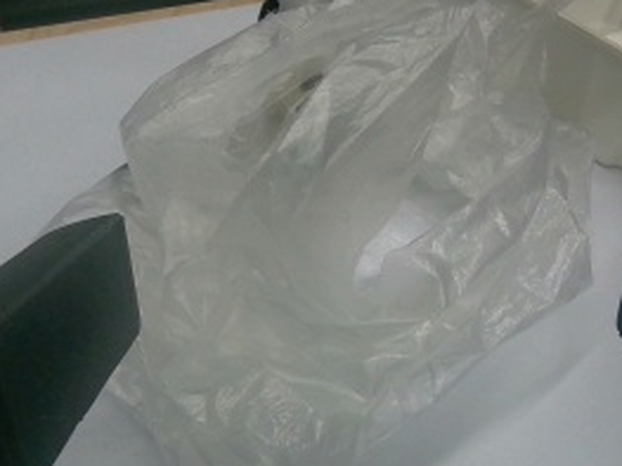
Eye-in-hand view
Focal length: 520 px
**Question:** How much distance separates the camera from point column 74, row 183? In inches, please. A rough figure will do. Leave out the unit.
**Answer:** 11

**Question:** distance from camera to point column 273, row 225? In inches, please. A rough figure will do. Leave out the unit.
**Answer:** 6

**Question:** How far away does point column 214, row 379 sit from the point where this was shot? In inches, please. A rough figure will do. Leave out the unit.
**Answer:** 6

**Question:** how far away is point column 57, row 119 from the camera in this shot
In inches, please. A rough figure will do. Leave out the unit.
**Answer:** 13

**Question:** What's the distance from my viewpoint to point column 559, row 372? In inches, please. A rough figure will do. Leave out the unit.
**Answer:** 10

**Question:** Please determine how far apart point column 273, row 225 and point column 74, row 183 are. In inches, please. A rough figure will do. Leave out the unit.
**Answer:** 7

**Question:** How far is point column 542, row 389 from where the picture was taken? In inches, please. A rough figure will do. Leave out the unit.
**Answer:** 9

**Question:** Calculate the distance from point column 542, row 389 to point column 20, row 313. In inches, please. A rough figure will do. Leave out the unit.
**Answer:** 9

